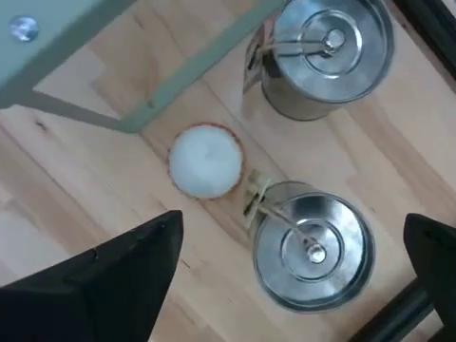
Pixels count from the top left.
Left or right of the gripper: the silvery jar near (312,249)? right
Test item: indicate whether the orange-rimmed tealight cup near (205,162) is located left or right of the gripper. left
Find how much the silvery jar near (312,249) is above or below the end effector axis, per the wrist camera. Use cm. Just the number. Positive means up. -5.5
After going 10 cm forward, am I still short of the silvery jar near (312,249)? nope
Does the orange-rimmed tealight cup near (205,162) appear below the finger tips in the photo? nope
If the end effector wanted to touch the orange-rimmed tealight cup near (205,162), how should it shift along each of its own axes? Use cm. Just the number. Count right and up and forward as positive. -5.7, -2.1, 13.0
